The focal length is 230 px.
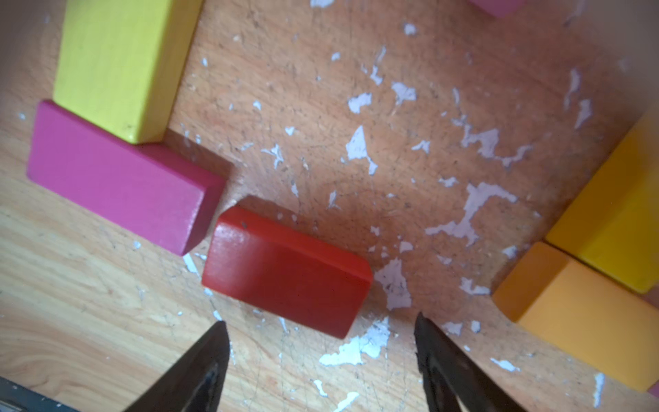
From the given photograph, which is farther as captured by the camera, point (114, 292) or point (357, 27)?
point (114, 292)

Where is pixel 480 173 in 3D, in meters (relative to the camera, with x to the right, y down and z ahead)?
(0.061, -0.010, 0.088)

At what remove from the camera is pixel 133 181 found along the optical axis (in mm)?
80

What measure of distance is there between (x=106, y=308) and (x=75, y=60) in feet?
0.333

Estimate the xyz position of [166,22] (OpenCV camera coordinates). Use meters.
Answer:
(-0.047, -0.051, 0.070)

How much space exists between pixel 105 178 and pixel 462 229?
0.135 m

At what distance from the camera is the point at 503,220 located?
0.092 meters

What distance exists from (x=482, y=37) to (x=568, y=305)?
9.3 centimetres

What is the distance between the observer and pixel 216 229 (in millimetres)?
83

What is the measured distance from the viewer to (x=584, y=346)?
86 mm

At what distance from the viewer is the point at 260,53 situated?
0.083 meters

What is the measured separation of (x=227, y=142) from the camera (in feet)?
0.297

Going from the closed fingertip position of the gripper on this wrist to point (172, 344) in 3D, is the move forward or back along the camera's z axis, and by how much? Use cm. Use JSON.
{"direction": "forward", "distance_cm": 2.0}

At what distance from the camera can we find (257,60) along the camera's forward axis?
8.3 centimetres

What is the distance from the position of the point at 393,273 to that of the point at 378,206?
0.096ft

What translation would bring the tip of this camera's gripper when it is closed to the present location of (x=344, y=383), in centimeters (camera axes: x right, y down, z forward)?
(1.0, 3.4, 2.0)

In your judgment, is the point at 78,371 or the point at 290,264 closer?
the point at 290,264

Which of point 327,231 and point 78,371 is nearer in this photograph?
point 327,231

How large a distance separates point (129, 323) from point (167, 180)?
0.270ft

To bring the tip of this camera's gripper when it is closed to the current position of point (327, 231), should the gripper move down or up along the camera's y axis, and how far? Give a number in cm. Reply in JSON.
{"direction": "up", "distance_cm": 3.9}

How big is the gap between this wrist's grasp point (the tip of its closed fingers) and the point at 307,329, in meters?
0.017

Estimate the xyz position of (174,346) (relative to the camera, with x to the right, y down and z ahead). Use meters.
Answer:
(-0.074, 0.068, 0.115)

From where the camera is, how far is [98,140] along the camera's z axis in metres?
0.077

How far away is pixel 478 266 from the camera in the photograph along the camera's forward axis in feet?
0.319

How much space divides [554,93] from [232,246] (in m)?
0.125
